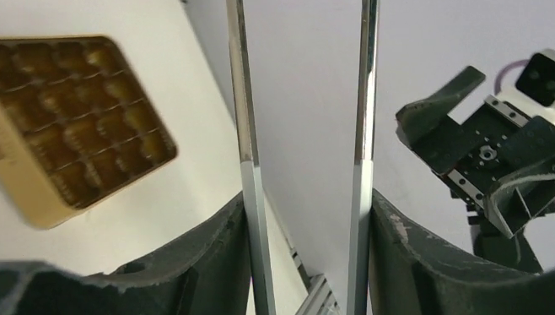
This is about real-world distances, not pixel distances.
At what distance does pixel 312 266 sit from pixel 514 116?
2.029 ft

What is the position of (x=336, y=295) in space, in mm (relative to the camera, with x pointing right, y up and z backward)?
(139, -320, -840)

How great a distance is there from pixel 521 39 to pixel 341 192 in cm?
45.0

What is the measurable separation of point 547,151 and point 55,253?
472 mm

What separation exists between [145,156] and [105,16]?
256 millimetres

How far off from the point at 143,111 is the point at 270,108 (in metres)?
0.36

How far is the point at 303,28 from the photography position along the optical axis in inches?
29.69

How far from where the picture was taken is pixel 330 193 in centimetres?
79.8

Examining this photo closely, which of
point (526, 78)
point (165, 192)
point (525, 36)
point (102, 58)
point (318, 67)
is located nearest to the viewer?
point (526, 78)

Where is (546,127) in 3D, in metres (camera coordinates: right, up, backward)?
(0.237, 0.027, -0.296)

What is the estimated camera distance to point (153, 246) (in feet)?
1.60

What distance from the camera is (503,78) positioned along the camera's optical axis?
0.61 meters

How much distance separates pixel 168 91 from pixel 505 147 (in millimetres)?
513

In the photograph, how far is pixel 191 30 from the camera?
75.8 centimetres

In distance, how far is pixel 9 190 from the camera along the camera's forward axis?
0.37 m

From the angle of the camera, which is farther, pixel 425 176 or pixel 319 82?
pixel 319 82

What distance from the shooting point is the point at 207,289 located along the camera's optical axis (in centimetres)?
7.5

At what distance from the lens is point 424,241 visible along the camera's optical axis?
0.09m

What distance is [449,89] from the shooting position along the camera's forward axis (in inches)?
12.79

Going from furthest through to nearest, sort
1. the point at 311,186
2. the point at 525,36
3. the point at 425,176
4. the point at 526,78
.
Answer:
the point at 311,186, the point at 425,176, the point at 525,36, the point at 526,78

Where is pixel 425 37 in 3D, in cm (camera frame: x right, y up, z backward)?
(28.0, 22.7, -65.7)

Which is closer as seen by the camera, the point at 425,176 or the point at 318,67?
the point at 425,176

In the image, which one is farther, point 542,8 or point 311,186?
point 311,186
